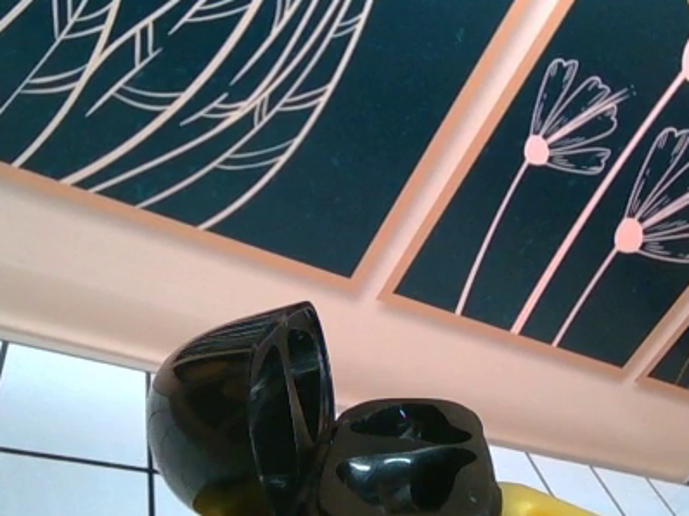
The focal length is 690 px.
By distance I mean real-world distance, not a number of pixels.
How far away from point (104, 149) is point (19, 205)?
0.070 m

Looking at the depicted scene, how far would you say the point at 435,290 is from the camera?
0.607 metres

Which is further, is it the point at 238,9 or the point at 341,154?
the point at 341,154

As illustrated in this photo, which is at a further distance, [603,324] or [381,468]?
[603,324]

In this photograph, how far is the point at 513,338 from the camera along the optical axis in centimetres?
66.2

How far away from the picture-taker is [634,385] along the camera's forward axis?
749 mm

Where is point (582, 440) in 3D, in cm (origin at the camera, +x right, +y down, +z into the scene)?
(27.3, 21.0, 76.3)

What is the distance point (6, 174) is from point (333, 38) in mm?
236

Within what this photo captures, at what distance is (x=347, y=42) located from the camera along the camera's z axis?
476 millimetres

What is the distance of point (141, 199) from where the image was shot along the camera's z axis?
500 mm

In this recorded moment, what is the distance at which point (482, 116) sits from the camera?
0.529m

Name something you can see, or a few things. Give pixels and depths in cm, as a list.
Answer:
- case lid (236, 406): 6.6 cm
- floral wall panel (279, 26): 46.0 cm
- black charging case (400, 492): 7.7 cm

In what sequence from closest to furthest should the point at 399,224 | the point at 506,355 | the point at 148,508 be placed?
the point at 148,508, the point at 399,224, the point at 506,355

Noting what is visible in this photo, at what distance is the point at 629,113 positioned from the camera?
55.9 centimetres

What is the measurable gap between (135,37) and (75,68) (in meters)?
0.043

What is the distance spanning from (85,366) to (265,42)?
0.263 m

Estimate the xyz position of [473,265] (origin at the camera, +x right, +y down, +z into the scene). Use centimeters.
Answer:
(11.5, 0.7, 60.3)

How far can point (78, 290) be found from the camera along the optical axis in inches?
20.64
